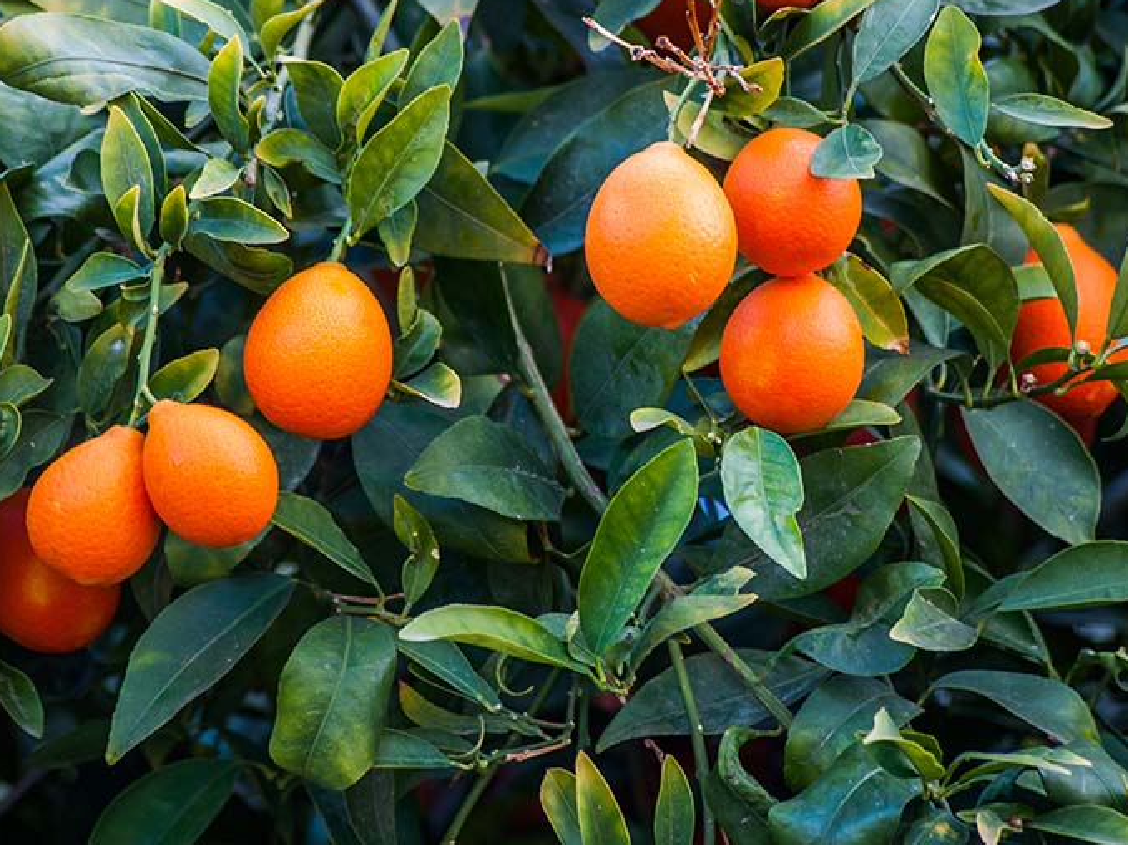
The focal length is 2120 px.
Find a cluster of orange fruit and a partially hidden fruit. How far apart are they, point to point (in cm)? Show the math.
Cluster of orange fruit: pixel (180, 468), depth ≈ 57.7 cm
Partially hidden fruit: pixel (1057, 332), depth ≈ 65.6 cm
Difference in the image plane ≈ 26.1 cm
Depth difference = 65.6 - 57.7 = 7.9 cm
Total distance = √(difference in the image plane² + depth difference²) = √(26.1² + 7.9²) = 27.3 cm
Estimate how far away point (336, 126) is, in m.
0.623
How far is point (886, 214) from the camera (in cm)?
68.7
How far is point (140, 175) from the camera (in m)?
0.604
